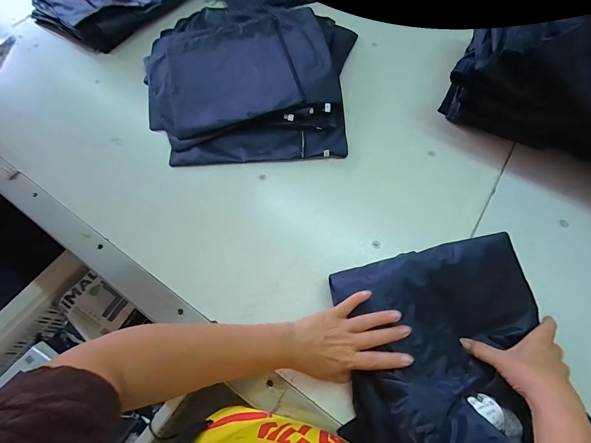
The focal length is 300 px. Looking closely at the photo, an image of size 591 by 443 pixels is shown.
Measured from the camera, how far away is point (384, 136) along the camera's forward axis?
582 millimetres

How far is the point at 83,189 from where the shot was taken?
1.908ft

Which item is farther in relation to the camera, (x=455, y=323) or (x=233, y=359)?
(x=455, y=323)

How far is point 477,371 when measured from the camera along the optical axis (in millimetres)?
365

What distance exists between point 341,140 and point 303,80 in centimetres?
15.3

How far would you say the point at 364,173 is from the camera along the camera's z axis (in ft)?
1.79

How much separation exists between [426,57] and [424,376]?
661mm

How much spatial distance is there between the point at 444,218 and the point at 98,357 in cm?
51.1

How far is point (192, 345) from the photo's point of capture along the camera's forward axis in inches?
12.24

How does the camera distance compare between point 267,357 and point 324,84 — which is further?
point 324,84

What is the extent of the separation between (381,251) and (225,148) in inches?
13.64

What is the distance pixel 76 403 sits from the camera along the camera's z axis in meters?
0.21

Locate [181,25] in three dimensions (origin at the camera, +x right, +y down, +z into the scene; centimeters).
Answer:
(-28.4, -49.0, 72.6)

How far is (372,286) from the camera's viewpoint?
1.310 feet

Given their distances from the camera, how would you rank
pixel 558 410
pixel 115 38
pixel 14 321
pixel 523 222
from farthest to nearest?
pixel 14 321 > pixel 115 38 > pixel 523 222 > pixel 558 410

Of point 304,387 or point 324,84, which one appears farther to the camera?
point 324,84

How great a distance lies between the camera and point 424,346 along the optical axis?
1.213ft

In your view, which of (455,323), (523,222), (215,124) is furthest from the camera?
(215,124)

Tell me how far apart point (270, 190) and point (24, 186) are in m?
0.47

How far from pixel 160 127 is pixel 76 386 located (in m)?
0.50

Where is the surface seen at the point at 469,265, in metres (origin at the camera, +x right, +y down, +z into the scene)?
(0.231, 0.058, 0.395)

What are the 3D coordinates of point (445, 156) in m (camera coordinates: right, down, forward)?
(0.288, -0.124, 0.565)

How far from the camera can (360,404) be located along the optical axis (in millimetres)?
387
